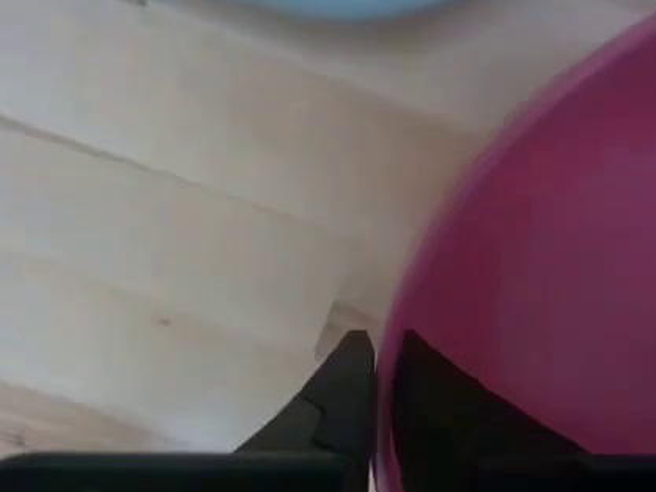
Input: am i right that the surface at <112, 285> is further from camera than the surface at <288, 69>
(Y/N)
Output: Y.
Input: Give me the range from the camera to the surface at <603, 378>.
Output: The surface at <603, 378> sits about 13.8 centimeters away.
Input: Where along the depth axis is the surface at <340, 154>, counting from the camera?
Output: 15.0 centimeters.
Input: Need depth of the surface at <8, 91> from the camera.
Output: Its depth is about 15.4 centimeters.
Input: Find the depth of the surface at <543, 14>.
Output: 13.5 centimeters or so.
